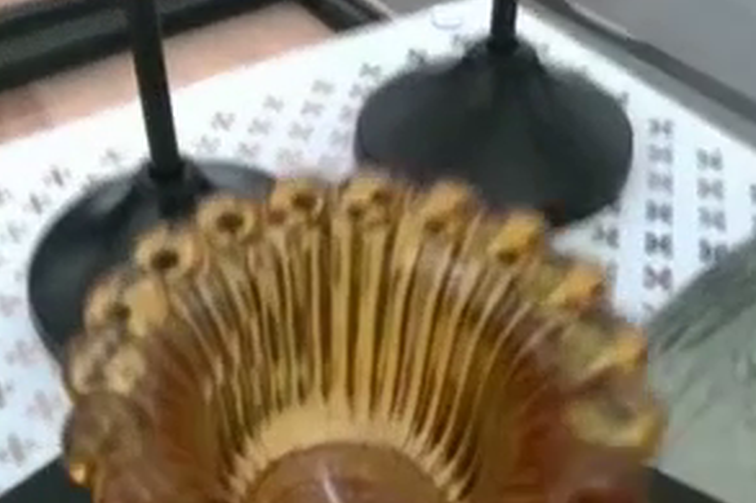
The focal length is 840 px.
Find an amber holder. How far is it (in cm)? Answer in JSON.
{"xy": [367, 419], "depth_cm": 8.7}
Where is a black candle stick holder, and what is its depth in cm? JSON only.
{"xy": [488, 119], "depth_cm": 19.7}
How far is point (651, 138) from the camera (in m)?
0.21
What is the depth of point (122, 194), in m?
0.19
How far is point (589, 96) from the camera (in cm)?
21.0
